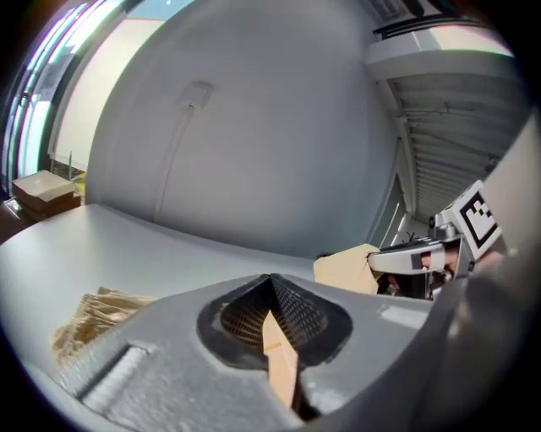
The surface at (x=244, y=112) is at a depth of 43.5 cm.
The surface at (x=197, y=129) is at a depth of 39.0 cm.
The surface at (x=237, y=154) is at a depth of 48.5 cm.
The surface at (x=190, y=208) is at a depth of 46.5 cm.
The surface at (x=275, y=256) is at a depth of 56.7 cm.
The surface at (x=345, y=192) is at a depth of 85.1 cm.
